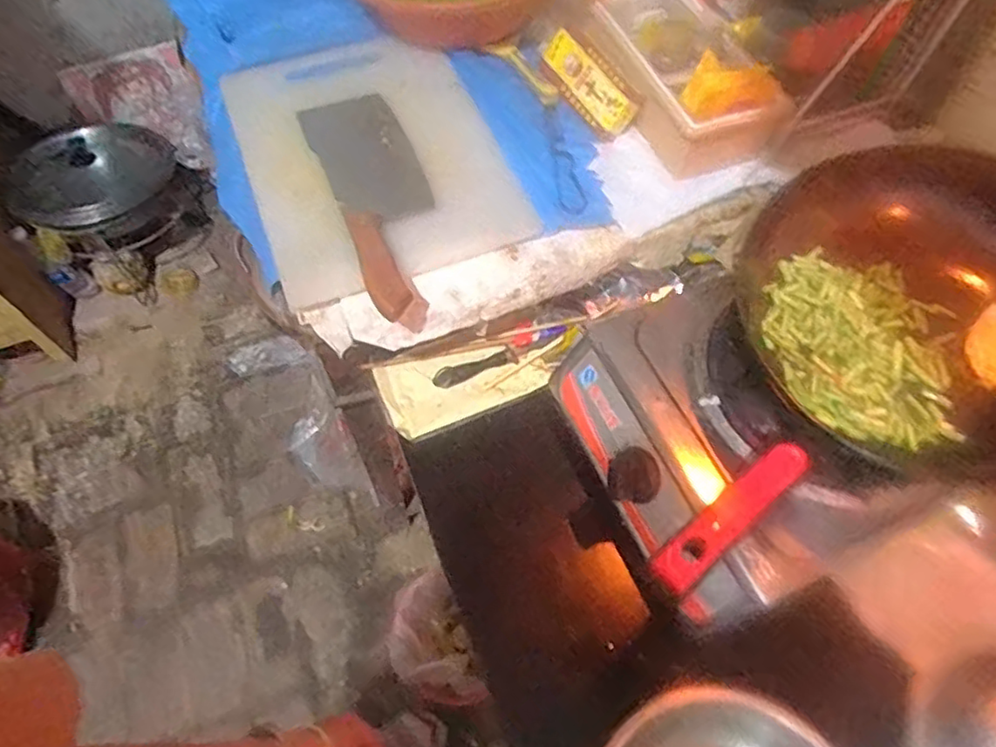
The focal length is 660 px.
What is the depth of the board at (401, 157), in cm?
71.7
